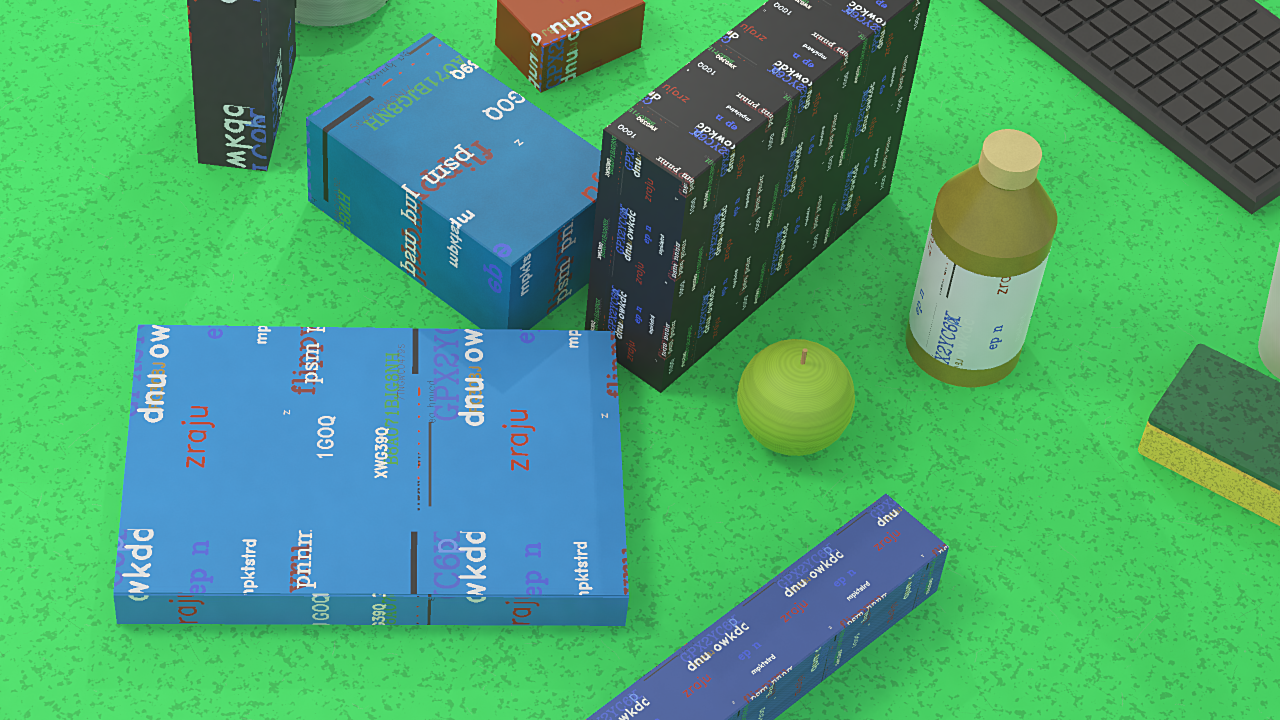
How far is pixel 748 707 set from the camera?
1294mm

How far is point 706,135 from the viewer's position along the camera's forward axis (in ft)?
4.444

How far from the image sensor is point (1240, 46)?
164.0 cm

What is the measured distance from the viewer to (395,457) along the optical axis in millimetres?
1384

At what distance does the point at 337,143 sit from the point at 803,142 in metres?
0.251

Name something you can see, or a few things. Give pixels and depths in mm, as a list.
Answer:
- book (372, 478): 1375 mm
- box (458, 185): 1450 mm

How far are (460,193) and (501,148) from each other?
4.0cm

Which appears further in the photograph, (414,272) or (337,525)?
(414,272)

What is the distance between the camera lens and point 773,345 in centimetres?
142.0

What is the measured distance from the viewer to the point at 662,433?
144.0 centimetres

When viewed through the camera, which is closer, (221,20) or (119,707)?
(119,707)

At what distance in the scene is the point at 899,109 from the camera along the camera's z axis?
1.501m

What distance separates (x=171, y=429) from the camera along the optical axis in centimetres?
138.5

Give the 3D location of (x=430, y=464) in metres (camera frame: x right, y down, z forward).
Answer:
(-0.106, 0.053, 1.383)

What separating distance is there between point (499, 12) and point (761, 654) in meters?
0.467

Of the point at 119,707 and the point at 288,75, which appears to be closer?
the point at 119,707

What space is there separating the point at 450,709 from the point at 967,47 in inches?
22.12

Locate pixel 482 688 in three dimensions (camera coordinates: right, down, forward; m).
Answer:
(-0.076, 0.159, 1.330)
